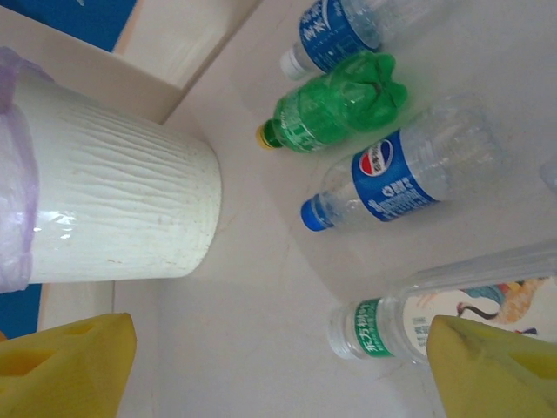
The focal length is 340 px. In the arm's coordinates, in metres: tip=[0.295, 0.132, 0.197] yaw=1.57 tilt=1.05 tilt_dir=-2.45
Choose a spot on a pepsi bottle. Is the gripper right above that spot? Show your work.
Pepsi bottle: pixel (400, 178)
Going straight down, the gripper lands at: (500, 315)
Error right in the image ≈ -0.028 m
Error up in the image ≈ 0.084 m
Image right, in the arm's axes = (cos(yaw), sin(yaw)) = (cos(1.57), sin(1.57)) = (0.001, 1.000)
Image up, in the arm's axes = (-sin(yaw), cos(yaw)) = (-1.000, 0.001)
Move = error right × image right + error up × image up = -0.028 × (0.001, 1.000) + 0.084 × (-1.000, 0.001) = (-0.084, -0.028) m
Target = tip + move = (0.295, 0.132) + (-0.084, -0.028) = (0.211, 0.104) m
Distance to move = √((-0.084)² + (-0.028)²) = 0.089 m
Lined up (within 0.02 m)? 0.089 ≥ 0.02, so no
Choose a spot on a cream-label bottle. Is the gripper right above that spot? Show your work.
Cream-label bottle: pixel (420, 312)
Going straight down, the gripper lands at: (500, 315)
Error right in the image ≈ -0.022 m
Error up in the image ≈ 0.003 m
Image right, in the arm's axes = (cos(yaw), sin(yaw)) = (cos(1.57), sin(1.57)) = (0.001, 1.000)
Image up, in the arm's axes = (-sin(yaw), cos(yaw)) = (-1.000, 0.001)
Move = error right × image right + error up × image up = -0.022 × (0.001, 1.000) + 0.003 × (-1.000, 0.001) = (-0.003, -0.022) m
Target = tip + move = (0.295, 0.132) + (-0.003, -0.022) = (0.292, 0.110) m
Distance to move = √((-0.003)² + (-0.022)²) = 0.022 m
Lined up (within 0.02 m)? 0.022 ≥ 0.02, so no
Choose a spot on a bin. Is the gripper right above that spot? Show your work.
Bin: pixel (112, 209)
Going straight down, the gripper lands at: (500, 315)
Error right in the image ≈ -0.313 m
Error up in the image ≈ 0.105 m
Image right, in the arm's axes = (cos(yaw), sin(yaw)) = (cos(1.57), sin(1.57)) = (0.001, 1.000)
Image up, in the arm's axes = (-sin(yaw), cos(yaw)) = (-1.000, 0.001)
Move = error right × image right + error up × image up = -0.313 × (0.001, 1.000) + 0.105 × (-1.000, 0.001) = (-0.105, -0.313) m
Target = tip + move = (0.295, 0.132) + (-0.105, -0.313) = (0.190, -0.181) m
Distance to move = √((-0.105)² + (-0.313)²) = 0.330 m
Lined up (within 0.02 m)? 0.330 ≥ 0.02, so no
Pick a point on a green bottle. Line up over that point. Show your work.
Green bottle: pixel (335, 105)
Going straight down, the gripper lands at: (500, 315)
Error right in the image ≈ -0.073 m
Error up in the image ≈ 0.156 m
Image right, in the arm's axes = (cos(yaw), sin(yaw)) = (cos(1.57), sin(1.57)) = (0.001, 1.000)
Image up, in the arm's axes = (-sin(yaw), cos(yaw)) = (-1.000, 0.001)
Move = error right × image right + error up × image up = -0.073 × (0.001, 1.000) + 0.156 × (-1.000, 0.001) = (-0.156, -0.073) m
Target = tip + move = (0.295, 0.132) + (-0.156, -0.073) = (0.139, 0.059) m
Distance to move = √((-0.156)² + (-0.073)²) = 0.172 m
Already lined up (within 0.02 m)? 0.172 ≥ 0.02, so no
